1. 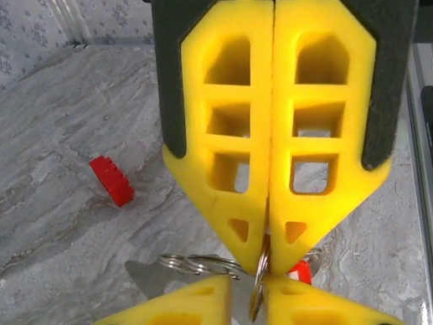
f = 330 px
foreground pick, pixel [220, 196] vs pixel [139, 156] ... pixel [220, 196]
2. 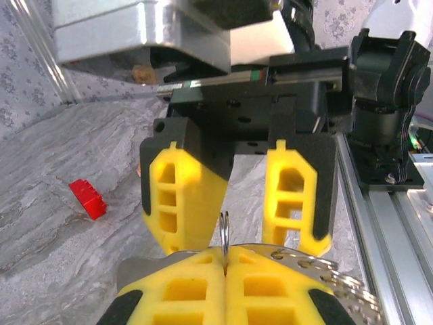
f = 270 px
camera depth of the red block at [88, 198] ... 13.8in
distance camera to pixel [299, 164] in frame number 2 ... 3.9in
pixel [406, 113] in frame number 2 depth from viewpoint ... 12.8in
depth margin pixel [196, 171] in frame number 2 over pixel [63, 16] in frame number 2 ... 2.4in
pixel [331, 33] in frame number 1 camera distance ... 2.4in
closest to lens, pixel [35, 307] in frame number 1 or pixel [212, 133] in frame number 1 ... pixel [212, 133] in frame number 1
